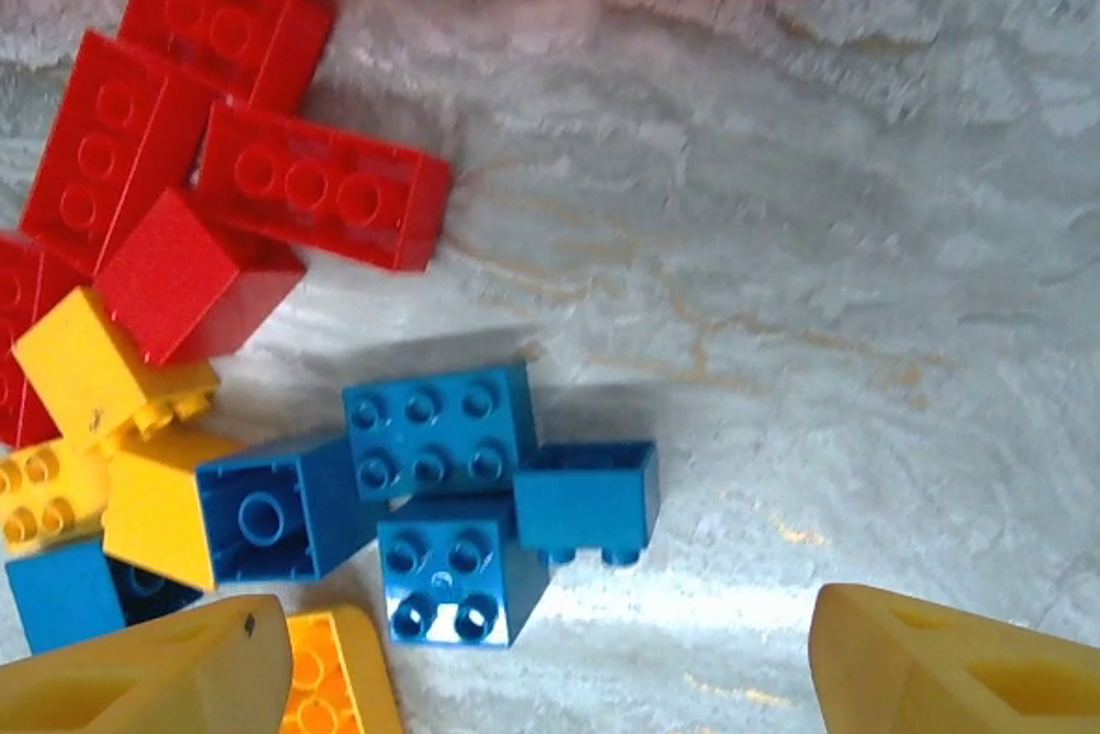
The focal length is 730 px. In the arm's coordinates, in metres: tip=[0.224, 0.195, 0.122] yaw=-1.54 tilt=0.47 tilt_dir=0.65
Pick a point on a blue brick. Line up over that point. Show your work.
Blue brick: at (455, 433)
Where the gripper would land: (642, 486)
Offset right in the picture ≈ -0.050 m
Offset up in the picture ≈ 0.009 m
Picture right, in the arm's axes = (cos(yaw), sin(yaw)) = (cos(-1.54), sin(-1.54)) = (0.031, -1.000)
Picture up, in the arm's axes = (-sin(yaw), cos(yaw)) = (1.000, 0.031)
Move = offset right · picture right + offset up · picture up = -0.050 · (0.031, -1.000) + 0.009 · (1.000, 0.031) = (0.007, 0.050) m
Goal = tip + move = (0.224, 0.195) + (0.007, 0.050) = (0.231, 0.245) m
Distance to move = √(0.007² + 0.050²) = 0.050 m
Lined up before moving (within 0.02 m)? 0.050 ≥ 0.02, so no
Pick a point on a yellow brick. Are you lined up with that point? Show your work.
Yellow brick: at (82, 364)
Where the gripper would land: (642, 486)
Offset right in the picture ≈ -0.157 m
Offset up in the picture ≈ 0.028 m
Picture right, in the arm's axes = (cos(yaw), sin(yaw)) = (cos(-1.54), sin(-1.54)) = (0.031, -1.000)
Picture up, in the arm's axes = (-sin(yaw), cos(yaw)) = (1.000, 0.031)
Move = offset right · picture right + offset up · picture up = -0.157 · (0.031, -1.000) + 0.028 · (1.000, 0.031) = (0.023, 0.158) m
Goal = tip + move = (0.224, 0.195) + (0.023, 0.158) = (0.247, 0.353) m
Distance to move = √(0.023² + 0.158²) = 0.160 m
Lined up (within 0.02 m)? 0.160 ≥ 0.02, so no
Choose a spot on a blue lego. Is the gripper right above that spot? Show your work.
Blue lego: at (285, 516)
Where the gripper would land: (642, 486)
Offset right in the picture ≈ -0.087 m
Offset up in the picture ≈ -0.010 m
Picture right, in the arm's axes = (cos(yaw), sin(yaw)) = (cos(-1.54), sin(-1.54)) = (0.031, -1.000)
Picture up, in the arm's axes = (-sin(yaw), cos(yaw)) = (1.000, 0.031)
Move = offset right · picture right + offset up · picture up = -0.087 · (0.031, -1.000) + (-0.010) · (1.000, 0.031) = (-0.013, 0.087) m
Goal = tip + move = (0.224, 0.195) + (-0.013, 0.087) = (0.211, 0.282) m
Distance to move = √((-0.013)² + 0.087²) = 0.088 m
Lined up (within 0.02 m)? 0.088 ≥ 0.02, so no
